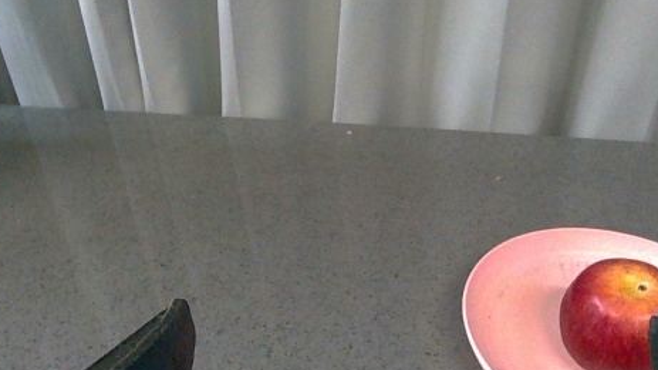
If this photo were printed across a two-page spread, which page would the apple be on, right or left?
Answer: right
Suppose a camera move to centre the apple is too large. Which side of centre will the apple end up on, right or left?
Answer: left
